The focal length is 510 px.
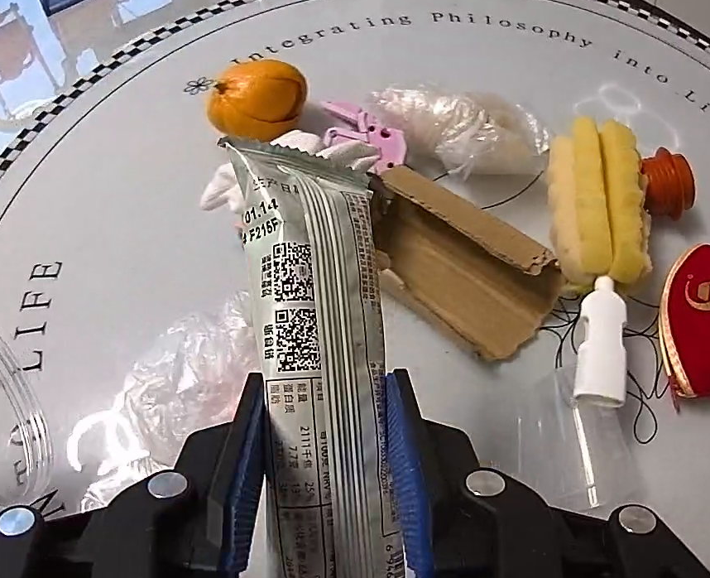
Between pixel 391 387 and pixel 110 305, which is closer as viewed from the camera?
pixel 391 387

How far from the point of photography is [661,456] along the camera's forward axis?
0.201 metres

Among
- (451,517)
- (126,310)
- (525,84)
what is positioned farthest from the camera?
(525,84)

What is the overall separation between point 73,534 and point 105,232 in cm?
26.0

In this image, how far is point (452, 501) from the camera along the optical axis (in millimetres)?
78

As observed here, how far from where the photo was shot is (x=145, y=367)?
0.239 m

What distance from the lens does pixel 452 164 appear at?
0.263 metres

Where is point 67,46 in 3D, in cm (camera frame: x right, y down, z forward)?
(-89.3, -75.0, 127.3)

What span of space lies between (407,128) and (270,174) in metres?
0.167

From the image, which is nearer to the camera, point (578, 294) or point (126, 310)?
point (578, 294)

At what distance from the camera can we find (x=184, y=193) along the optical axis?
304 millimetres

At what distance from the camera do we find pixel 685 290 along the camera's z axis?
217mm

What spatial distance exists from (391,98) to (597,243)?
0.469ft

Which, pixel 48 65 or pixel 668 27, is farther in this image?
pixel 48 65

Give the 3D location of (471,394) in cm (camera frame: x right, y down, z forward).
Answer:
(5.3, 4.9, 22.6)

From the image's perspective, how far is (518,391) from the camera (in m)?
0.225

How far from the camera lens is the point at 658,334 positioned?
235mm

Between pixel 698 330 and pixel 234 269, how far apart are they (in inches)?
9.50

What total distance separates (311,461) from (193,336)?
154 millimetres

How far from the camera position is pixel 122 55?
0.410 m

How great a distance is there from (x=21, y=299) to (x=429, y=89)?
0.278m

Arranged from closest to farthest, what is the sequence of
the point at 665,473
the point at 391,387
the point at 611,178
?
the point at 391,387, the point at 665,473, the point at 611,178

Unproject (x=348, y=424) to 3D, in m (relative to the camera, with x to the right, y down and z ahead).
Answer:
(-0.001, 0.031, 0.113)
